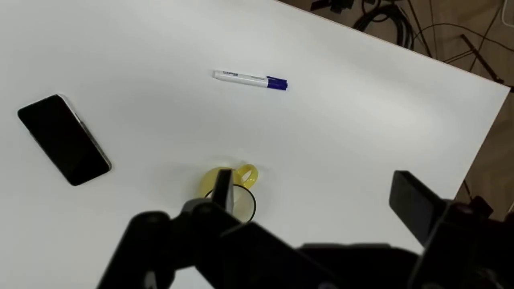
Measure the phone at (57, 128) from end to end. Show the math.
True size ≈ 14.7 cm
Endpoints: (37, 101), (93, 178)
Size in pixels = √((93 − 37)² + (178 − 101)²) = 95 px
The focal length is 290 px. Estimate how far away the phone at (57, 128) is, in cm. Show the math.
Distance from the camera = focal length × true size ÷ size in pixels = 290 × 14.7 ÷ 95 = 44.9 cm
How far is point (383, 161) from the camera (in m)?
0.66
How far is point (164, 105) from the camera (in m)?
0.50
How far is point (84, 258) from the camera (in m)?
0.57
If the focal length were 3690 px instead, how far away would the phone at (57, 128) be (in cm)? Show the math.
Distance from the camera = focal length × true size ÷ size in pixels = 3690 × 14.7 ÷ 95 = 571.0 cm
